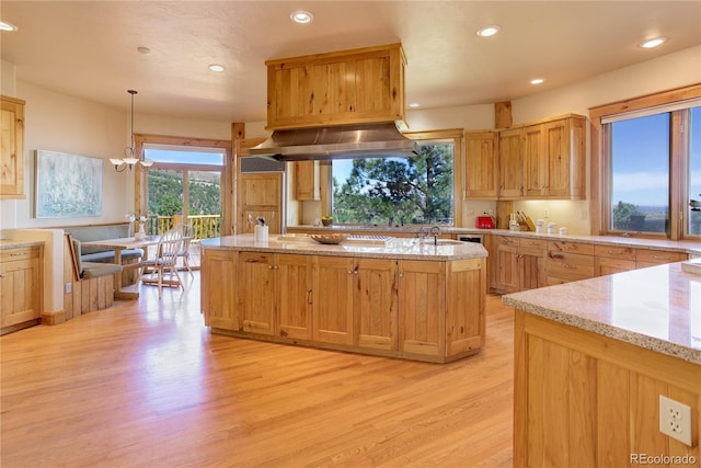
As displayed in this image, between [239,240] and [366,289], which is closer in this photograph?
[366,289]

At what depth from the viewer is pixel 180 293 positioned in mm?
5305

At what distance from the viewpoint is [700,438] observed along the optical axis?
88 centimetres

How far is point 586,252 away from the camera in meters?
4.04

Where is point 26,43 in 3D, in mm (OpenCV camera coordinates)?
(-3164, -1863, 3613)

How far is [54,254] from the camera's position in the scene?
3881 millimetres

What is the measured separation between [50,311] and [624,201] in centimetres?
657

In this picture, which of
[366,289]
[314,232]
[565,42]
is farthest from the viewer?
[314,232]

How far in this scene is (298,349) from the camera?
3.23 meters

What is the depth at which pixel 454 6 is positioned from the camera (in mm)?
2939

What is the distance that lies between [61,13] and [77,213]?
3318mm

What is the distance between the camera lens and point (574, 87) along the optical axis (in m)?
4.77

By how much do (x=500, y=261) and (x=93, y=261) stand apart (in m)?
5.87

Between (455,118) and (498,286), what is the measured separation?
8.71ft

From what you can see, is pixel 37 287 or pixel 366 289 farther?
pixel 37 287

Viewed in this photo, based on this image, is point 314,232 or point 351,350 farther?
point 314,232

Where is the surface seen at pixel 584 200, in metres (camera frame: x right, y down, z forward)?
(2.98, -0.43, 4.70)

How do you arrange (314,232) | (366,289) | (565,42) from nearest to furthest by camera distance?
(366,289), (565,42), (314,232)

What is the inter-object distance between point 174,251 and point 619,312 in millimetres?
5359

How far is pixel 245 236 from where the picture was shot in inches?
170

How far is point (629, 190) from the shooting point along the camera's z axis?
14.3 ft

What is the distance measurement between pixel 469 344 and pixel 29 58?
210 inches

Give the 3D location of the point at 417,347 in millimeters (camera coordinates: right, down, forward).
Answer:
(535, 905, 2936)
